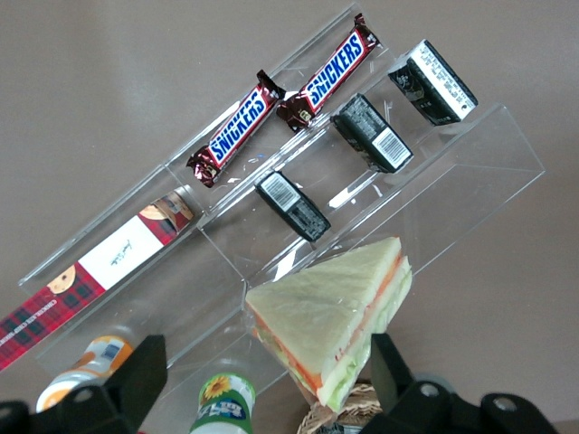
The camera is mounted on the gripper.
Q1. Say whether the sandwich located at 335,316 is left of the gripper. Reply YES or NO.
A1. NO

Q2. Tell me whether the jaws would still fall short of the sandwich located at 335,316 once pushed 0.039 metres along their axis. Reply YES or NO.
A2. YES

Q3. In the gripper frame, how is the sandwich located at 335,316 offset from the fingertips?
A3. 0.038 metres right / 0.024 metres down / 0.079 metres forward

